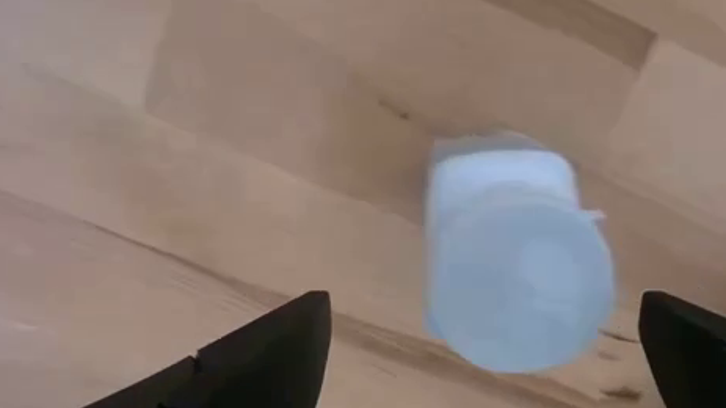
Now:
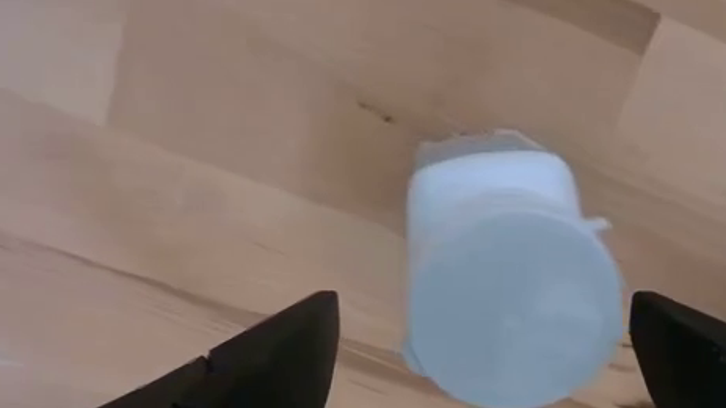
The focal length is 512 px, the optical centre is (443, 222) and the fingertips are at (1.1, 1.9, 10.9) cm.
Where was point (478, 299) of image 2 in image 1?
[492, 275]
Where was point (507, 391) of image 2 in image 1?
[515, 354]
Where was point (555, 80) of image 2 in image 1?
[558, 89]
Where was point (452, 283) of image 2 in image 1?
[470, 261]
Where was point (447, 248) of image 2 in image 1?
[464, 233]
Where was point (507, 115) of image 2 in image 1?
[512, 118]
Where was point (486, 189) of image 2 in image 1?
[500, 181]
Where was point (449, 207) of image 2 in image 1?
[466, 196]
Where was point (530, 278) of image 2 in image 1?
[537, 259]
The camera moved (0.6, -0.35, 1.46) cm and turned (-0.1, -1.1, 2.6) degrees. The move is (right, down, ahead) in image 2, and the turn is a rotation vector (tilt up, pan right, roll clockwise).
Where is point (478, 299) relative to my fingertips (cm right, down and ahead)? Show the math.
Same point in image 1: (492, 275)
Lens distortion: small
Without the rotation = (492, 275) rotated by (0.1, 1.1, -2.6) degrees = (504, 272)
Disparity in y = 272 − 299 = -27 px
Pixels from centre = 272 − 222 = 50 px
Depth = (focal length × move down − pixels from centre × move ahead) ÷ disparity = (512 × (-0.35) − 50 × 1.46) ÷ (-27) = (-179.2 − 73) ÷ (-27) = -252.2 ÷ (-27) = 9.3 cm
Right of the camera = (x − centre x) × depth ÷ focal length = (478 − 443) × 9.3 ÷ 512 = 0.6 cm
Down from the camera = (y − centre y) × depth ÷ focal length = (299 − 222) × 9.3 ÷ 512 = 1.4 cm
From the fingertips = (right, down, depth) − fingertips = (0.6, 1.4, 9.3) − (1.1, 1.9, 10.9) = (-0.5, -0.5, -1.6) cm
Is that point where the fingertips would close? yes
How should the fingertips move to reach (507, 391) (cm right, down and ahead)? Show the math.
Same point in image 1: (515, 354)
Lens distortion: small
Without the rotation = (515, 354) rotated by (0.1, 1.1, -2.6) degrees = (531, 350)
Disparity in y = 350 − 391 = -41 px
Pixels from centre = 350 − 222 = 128 px
Depth = (focal length × move down − pixels from centre × move ahead) ÷ disparity = (512 × (-0.35) − 128 × 1.46) ÷ (-41) = (-179.2 − 186.88) ÷ (-41) = -366.08 ÷ (-41) = 8.9 cm
Right of the camera = (x − centre x) × depth ÷ focal length = (507 − 443) × 8.9 ÷ 512 = 1.1 cm
Down from the camera = (y − centre y) × depth ÷ focal length = (391 − 222) × 8.9 ÷ 512 = 2.9 cm
From the fingertips = (right, down, depth) − fingertips = (1.1, 2.9, 8.9) − (1.1, 1.9, 10.9) = (0.0, 1.0, -2.0) cm
Is that point where the fingertips would close? yes
